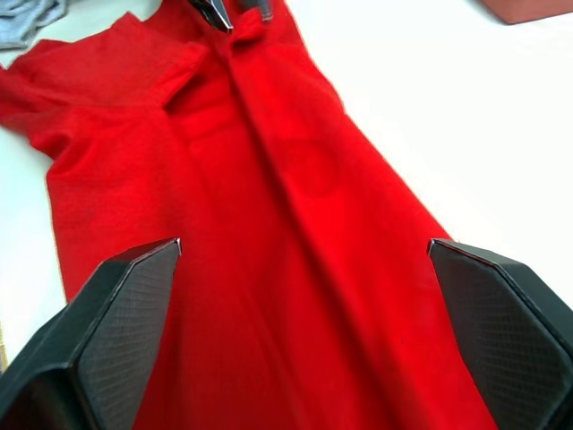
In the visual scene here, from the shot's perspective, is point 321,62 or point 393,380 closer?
point 393,380

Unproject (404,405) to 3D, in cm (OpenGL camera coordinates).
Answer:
(3.9, -6.3, -11.4)

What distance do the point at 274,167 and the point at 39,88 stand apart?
18.3cm

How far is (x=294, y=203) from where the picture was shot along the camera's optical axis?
16.6cm

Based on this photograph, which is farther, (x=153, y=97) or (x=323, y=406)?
(x=153, y=97)

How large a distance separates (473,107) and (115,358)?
22.7cm

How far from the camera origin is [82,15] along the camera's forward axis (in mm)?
321

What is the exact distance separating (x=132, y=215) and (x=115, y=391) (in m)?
0.120

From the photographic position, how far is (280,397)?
12.1cm

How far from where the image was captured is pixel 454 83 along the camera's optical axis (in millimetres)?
225

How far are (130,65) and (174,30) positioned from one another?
5.9cm

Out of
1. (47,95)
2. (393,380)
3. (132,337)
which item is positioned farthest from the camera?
(47,95)

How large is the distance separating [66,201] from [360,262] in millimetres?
150

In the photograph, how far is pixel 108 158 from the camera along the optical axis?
19.1 centimetres

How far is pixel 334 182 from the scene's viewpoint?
17.6cm

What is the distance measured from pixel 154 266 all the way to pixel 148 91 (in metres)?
0.173

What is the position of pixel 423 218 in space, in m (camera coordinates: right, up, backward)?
(0.061, -0.002, -0.157)

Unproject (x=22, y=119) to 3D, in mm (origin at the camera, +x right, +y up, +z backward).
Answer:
(-169, 59, -221)

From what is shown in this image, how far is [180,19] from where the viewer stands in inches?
11.17

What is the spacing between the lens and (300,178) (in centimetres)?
17.8

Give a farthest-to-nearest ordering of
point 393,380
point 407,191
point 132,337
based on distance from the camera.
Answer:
point 407,191 > point 393,380 > point 132,337

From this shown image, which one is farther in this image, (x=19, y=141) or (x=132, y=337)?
(x=19, y=141)

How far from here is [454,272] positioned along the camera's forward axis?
0.089m
